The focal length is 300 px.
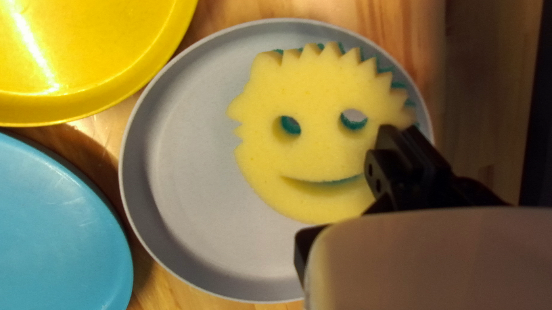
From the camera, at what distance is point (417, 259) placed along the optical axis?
0.219 feet

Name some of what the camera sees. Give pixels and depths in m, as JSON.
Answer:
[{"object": "grey plate", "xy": [192, 172], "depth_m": 0.252}, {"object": "sponge", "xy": [316, 152], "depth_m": 0.160}]

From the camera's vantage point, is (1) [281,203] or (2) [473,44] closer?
(1) [281,203]

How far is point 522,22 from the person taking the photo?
0.25m

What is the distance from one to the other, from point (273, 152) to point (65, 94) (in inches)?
6.33

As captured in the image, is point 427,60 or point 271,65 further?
point 427,60

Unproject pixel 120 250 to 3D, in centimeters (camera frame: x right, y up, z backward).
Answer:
(-13.4, -8.5, -26.8)

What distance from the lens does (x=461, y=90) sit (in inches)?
10.32

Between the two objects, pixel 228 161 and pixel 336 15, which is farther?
pixel 228 161

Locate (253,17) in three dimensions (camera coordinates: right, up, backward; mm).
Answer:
(-14, 98, -218)

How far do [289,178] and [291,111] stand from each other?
1.58 inches

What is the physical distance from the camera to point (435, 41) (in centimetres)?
24.3

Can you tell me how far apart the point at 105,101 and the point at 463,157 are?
30.7 centimetres

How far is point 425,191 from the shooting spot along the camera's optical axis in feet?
0.38

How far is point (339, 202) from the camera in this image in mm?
169

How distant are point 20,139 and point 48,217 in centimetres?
7.4

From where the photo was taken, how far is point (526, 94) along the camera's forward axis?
0.27 meters

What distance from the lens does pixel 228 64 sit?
0.735ft
